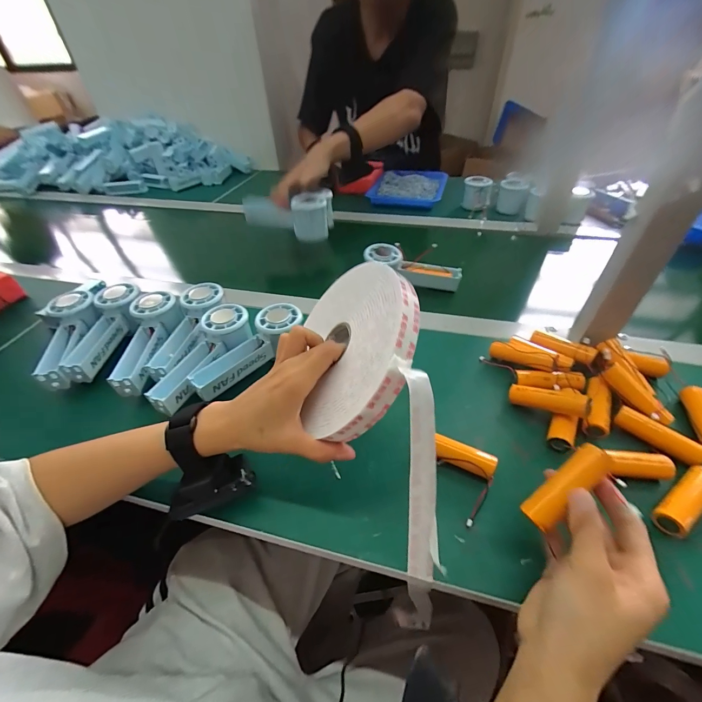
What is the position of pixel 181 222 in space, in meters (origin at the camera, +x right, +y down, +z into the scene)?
(-0.518, -0.392, 1.015)

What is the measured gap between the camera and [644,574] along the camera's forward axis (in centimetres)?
20.4

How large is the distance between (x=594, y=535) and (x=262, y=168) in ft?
3.756

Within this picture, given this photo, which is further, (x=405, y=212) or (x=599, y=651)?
(x=405, y=212)

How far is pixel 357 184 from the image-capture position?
0.806m

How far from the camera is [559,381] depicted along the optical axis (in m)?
0.365

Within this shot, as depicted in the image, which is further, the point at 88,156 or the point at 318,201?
the point at 88,156

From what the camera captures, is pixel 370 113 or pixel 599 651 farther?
pixel 370 113

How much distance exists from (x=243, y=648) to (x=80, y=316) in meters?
0.449

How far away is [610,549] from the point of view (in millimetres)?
223

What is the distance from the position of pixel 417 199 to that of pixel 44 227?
1.931 metres

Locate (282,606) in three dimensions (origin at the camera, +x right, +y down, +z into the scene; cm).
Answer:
(-8.8, 32.9, 42.8)

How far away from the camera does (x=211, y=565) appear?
1.342ft

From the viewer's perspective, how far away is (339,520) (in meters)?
0.293

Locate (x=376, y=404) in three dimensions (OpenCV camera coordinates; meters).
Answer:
(0.017, 0.037, 0.229)

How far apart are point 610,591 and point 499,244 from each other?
741mm

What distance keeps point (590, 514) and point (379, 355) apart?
0.569 feet

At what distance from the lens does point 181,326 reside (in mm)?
442

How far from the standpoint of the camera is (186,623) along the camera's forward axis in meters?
0.366

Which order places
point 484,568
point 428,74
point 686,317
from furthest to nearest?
point 686,317 → point 428,74 → point 484,568

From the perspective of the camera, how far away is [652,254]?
13.05 inches

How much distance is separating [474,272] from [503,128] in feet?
6.136

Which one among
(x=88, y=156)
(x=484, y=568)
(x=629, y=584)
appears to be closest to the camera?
(x=629, y=584)
